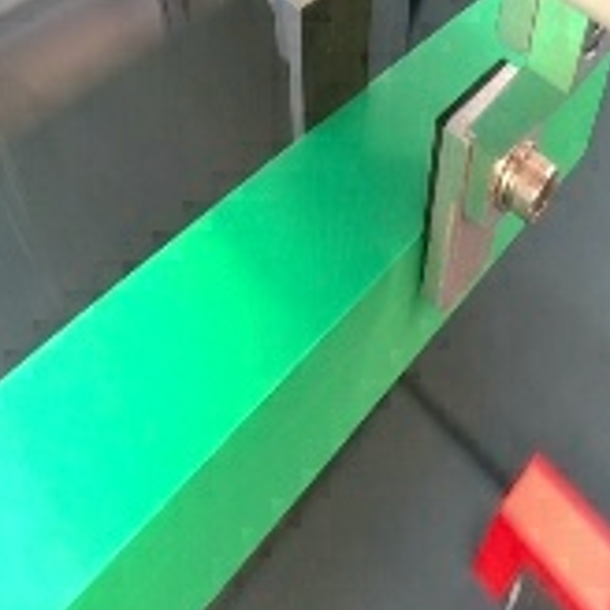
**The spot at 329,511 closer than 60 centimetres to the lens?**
Yes

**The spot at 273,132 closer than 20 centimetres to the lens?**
No

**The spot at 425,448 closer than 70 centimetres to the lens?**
Yes

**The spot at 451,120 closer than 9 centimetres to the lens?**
No

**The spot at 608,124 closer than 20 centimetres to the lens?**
No

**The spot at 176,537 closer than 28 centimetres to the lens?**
Yes

